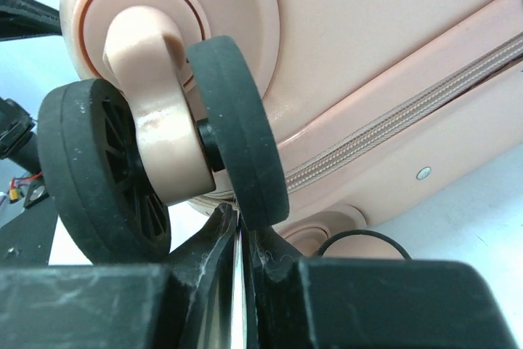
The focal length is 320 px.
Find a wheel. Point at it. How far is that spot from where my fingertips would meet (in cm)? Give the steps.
Where the fingertips would meet: at (236, 212), depth ≈ 14.9 cm
Wheel: at (234, 123), depth ≈ 8.2 cm
Forward = object depth − fingertip depth = 8.2 − 14.9 = -6.7 cm
Right of the fingertips ≈ 0.1 cm
Down from the fingertips ≈ -3.1 cm
Straight-line distance = √(forward² + right² + down²) = √((-6.7)² + 0.1² + (-3.1)²) = 7.4 cm
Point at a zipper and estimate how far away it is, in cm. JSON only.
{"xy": [402, 120], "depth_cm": 16.6}
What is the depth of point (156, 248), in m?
0.10
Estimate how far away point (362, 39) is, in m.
0.14
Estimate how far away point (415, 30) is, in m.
0.14
